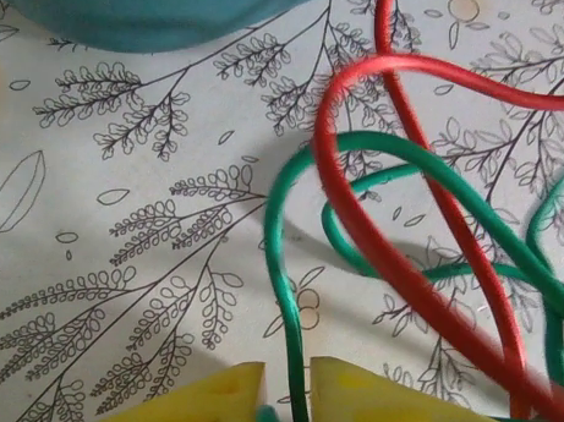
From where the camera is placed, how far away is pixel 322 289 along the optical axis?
0.345ft

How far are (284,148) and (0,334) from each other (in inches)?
2.86

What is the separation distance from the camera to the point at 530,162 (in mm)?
120

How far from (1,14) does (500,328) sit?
14.1 cm

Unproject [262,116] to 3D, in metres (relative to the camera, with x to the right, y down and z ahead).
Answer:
(-0.005, -0.023, 0.116)

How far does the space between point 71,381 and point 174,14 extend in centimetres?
8.3

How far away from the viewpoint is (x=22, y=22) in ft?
0.385

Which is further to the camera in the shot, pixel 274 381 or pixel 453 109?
pixel 453 109

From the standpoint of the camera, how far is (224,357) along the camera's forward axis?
0.324 ft

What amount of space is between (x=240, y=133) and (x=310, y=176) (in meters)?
0.020

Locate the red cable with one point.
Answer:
[355,236]

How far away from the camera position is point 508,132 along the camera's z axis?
122 mm

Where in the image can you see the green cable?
[273,247]

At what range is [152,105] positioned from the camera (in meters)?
0.114

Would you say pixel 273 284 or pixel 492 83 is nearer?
pixel 273 284

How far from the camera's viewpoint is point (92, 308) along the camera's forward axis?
0.325ft

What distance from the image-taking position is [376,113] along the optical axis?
0.392 feet

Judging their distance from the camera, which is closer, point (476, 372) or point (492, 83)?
point (476, 372)

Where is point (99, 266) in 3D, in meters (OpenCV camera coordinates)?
(-0.039, 0.012, 0.102)

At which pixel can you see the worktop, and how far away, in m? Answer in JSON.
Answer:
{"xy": [69, 234], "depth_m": 0.103}
